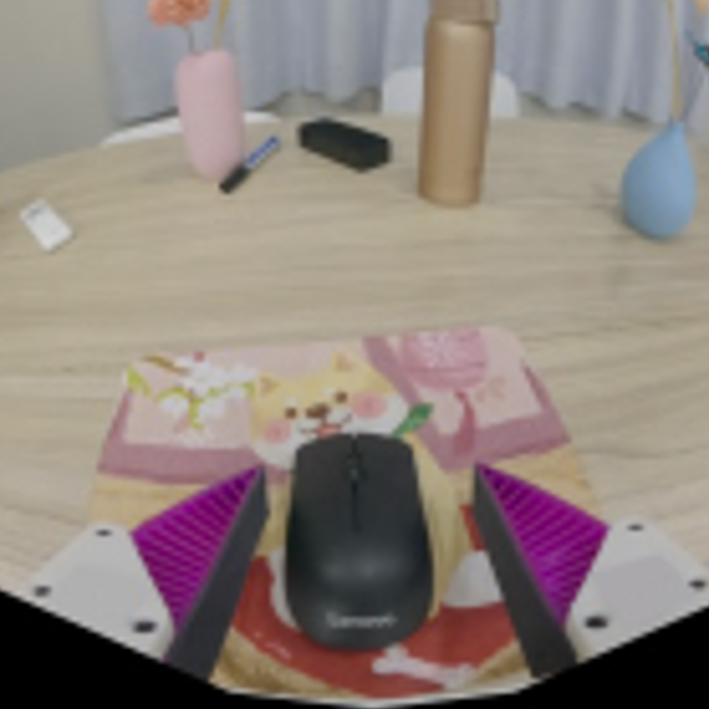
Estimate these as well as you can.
distance from camera to the surface at (380,89)?
(a) 602 mm (b) 949 mm (c) 1496 mm
b
farther from camera: the surface at (680,150) or the surface at (507,181)?
(a) the surface at (680,150) (b) the surface at (507,181)
b
The surface at (538,415) closer than 500 mm to the lens?
(a) Yes (b) No
a
Work out how far the surface at (43,405) is from the surface at (380,89).
(a) 1812 mm (b) 570 mm (c) 3231 mm (d) 1017 mm
d
Give me the direct distance from the surface at (109,548) to the surface at (538,415).
(a) 71 mm (b) 220 mm (c) 151 mm (d) 104 mm
b
the depth at the surface at (43,405)?
(a) 60 mm (b) 152 mm (c) 96 mm (d) 242 mm
d
In terms of depth, which comes first from the camera: the surface at (109,548) or the surface at (568,267)?
(a) the surface at (568,267) (b) the surface at (109,548)
b
